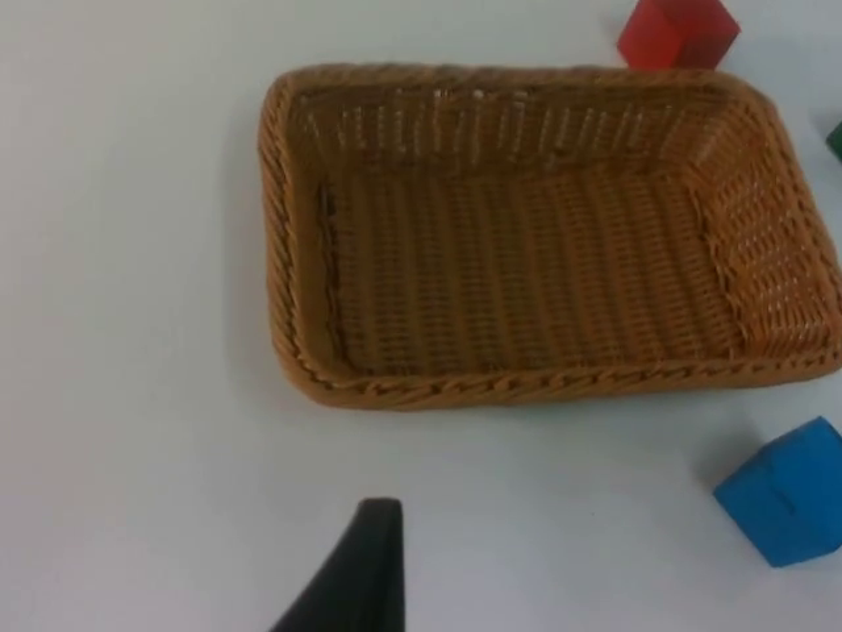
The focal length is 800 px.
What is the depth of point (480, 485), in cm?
40.4
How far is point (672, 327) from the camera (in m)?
0.46
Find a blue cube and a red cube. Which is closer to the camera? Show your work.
Blue cube: at (782, 497), depth ≈ 38.3 cm
Red cube: at (667, 33), depth ≈ 51.5 cm
Comparison: 38.3 < 51.5
Closer: blue cube
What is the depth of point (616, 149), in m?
0.49
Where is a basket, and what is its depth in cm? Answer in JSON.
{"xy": [492, 236], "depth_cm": 46.1}
